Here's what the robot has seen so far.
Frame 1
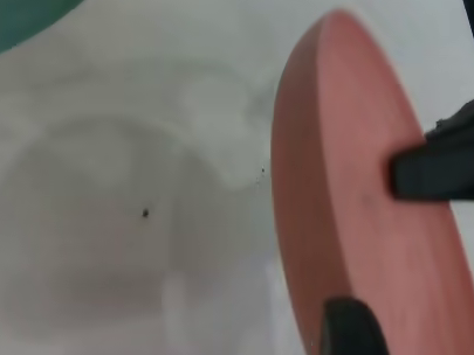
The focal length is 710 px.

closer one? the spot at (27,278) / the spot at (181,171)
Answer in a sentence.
Weighing the spot at (27,278) against the spot at (181,171) for camera distance, the nearer is the spot at (27,278).
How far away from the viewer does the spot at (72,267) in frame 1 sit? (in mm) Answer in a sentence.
The spot at (72,267) in frame 1 lies at roughly 352 millimeters from the camera.
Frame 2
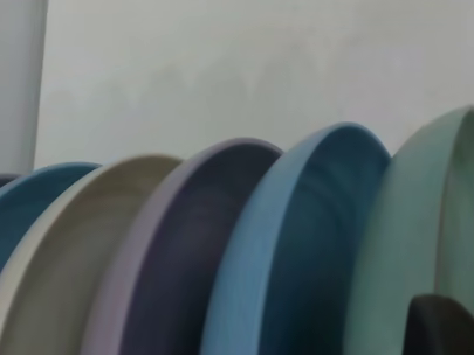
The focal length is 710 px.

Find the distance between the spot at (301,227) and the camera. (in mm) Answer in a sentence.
In camera coordinates, the spot at (301,227) has a depth of 193 millimeters.
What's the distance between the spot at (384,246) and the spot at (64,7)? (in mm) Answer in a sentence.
The straight-line distance between the spot at (384,246) and the spot at (64,7) is 366 millimeters.
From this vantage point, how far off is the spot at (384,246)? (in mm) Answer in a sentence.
As far as I can tell, the spot at (384,246) is 181 millimeters from the camera.
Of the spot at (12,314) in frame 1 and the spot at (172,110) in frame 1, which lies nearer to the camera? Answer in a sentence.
Of the two, the spot at (12,314) in frame 1 and the spot at (172,110) in frame 1, the one nearest the camera is the spot at (12,314) in frame 1.
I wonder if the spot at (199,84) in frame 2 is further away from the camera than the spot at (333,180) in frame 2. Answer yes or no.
yes
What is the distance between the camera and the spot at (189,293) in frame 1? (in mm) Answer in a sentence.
As far as I can tell, the spot at (189,293) in frame 1 is 401 millimeters from the camera.
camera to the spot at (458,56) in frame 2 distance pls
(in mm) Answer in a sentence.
The camera depth at the spot at (458,56) in frame 2 is 365 millimeters.
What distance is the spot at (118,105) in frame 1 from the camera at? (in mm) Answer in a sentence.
Measured from the camera, the spot at (118,105) in frame 1 is 404 millimeters away.
